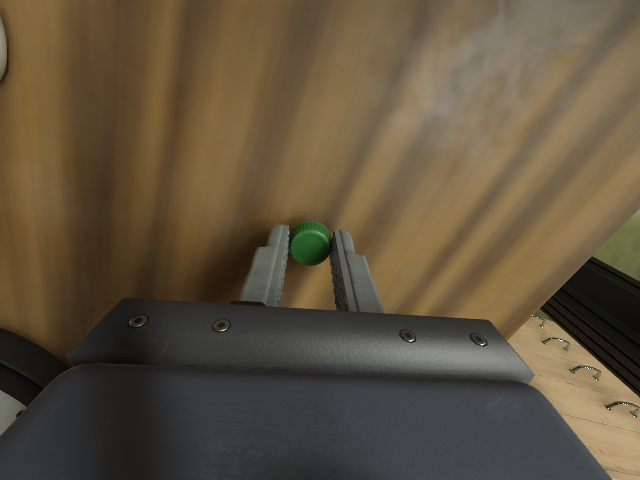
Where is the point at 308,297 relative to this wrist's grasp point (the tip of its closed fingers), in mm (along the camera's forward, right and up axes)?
(43, -3, -45)

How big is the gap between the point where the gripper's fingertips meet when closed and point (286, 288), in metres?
0.057

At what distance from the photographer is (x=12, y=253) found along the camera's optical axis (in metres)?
0.180

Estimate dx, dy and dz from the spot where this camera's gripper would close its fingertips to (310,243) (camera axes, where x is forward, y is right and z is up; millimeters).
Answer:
(-10, 1, -1)

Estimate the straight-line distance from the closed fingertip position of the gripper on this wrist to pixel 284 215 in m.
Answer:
0.026

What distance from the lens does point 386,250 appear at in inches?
7.42

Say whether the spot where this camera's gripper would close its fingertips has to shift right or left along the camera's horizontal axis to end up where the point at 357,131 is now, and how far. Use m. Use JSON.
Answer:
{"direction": "right", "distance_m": 0.028}

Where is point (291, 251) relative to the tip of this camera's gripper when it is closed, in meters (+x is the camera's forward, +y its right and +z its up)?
(-0.008, -0.011, -0.006)

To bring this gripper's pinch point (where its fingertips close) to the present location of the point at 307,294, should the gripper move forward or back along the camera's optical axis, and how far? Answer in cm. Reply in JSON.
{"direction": "forward", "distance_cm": 4.1}

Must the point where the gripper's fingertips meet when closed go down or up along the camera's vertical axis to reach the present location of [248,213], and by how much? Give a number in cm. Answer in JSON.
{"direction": "up", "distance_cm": 1.9}

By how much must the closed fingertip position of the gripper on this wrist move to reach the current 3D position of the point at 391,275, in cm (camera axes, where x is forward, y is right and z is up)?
(3.5, 6.1, -2.7)

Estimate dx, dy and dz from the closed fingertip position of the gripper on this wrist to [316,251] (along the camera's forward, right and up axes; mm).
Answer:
(-7, 4, -6)

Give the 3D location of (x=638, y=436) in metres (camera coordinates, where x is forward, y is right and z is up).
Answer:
(0.817, 1.008, -0.622)

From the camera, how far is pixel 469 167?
0.162 m

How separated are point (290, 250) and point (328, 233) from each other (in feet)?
0.083

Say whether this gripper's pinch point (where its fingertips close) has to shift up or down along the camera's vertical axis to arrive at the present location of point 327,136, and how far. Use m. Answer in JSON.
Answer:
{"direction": "up", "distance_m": 0.062}

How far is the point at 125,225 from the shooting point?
0.568 ft

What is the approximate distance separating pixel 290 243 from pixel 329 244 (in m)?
0.023

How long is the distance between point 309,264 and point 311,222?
2.6 centimetres

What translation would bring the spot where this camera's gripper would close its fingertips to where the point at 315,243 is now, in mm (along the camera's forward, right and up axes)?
(-10, 4, -1)
